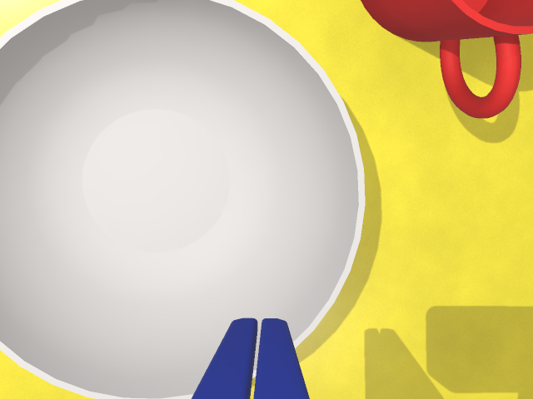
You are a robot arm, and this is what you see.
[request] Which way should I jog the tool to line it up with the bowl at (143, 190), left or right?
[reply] For the bowl at (143, 190), it's left.
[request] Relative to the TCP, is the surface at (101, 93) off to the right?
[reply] No.
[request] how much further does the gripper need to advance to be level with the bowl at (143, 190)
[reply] About 20.2 cm, forward only.
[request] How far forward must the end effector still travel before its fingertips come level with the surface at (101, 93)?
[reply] Still 20.4 cm.
